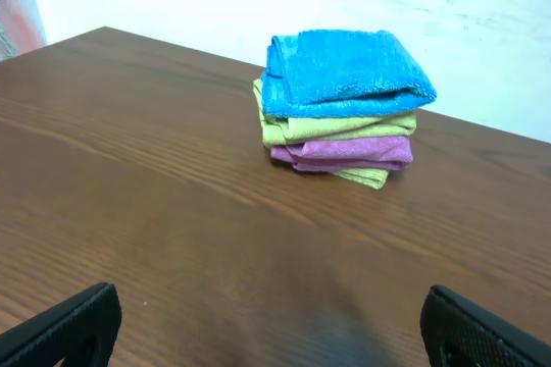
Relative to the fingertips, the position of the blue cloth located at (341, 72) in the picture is higher.
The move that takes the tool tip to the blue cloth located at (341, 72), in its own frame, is 7.2 centimeters to the right, 2.8 centimeters up and 26.9 centimeters forward.
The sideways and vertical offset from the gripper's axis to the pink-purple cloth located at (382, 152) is 12.0 centimeters to the right and 5.1 centimeters down.
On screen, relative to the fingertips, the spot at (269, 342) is lower.
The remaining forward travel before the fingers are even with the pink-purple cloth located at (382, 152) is 25.6 centimeters.
